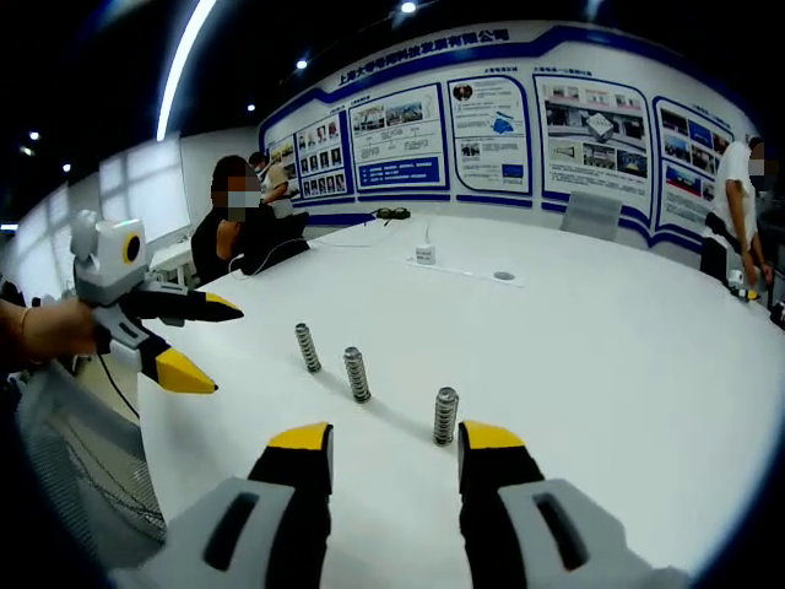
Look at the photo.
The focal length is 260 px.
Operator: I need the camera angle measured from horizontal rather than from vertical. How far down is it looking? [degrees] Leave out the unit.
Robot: 26
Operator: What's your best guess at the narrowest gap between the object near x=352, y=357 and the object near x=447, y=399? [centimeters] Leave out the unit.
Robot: 7
